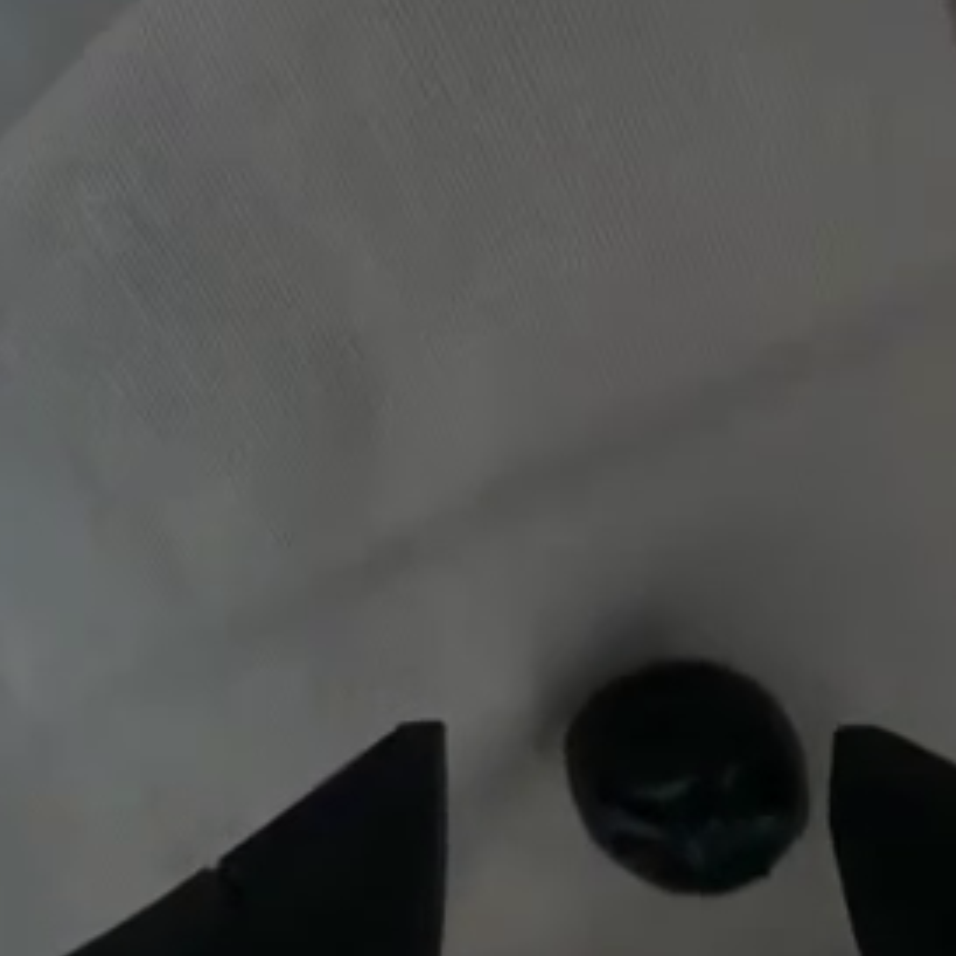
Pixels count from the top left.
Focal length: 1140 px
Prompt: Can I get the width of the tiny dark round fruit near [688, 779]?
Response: 24 mm

